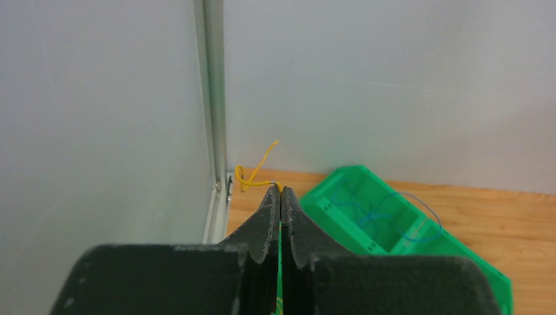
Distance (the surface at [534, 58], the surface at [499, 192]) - 35.0 cm
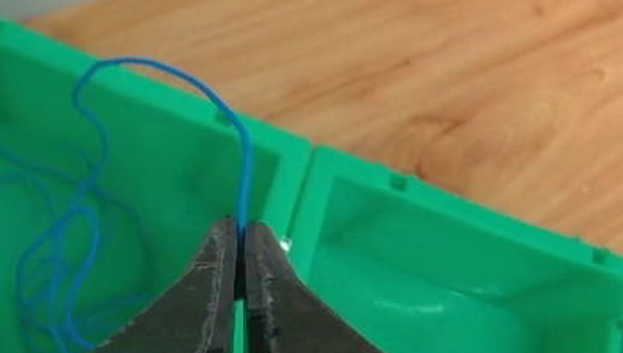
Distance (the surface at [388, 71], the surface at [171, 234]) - 15.2 cm
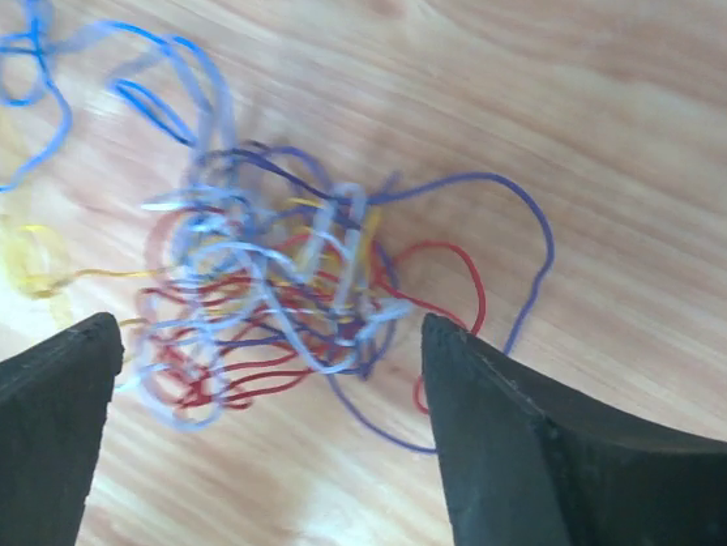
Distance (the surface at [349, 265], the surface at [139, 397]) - 13.1 cm
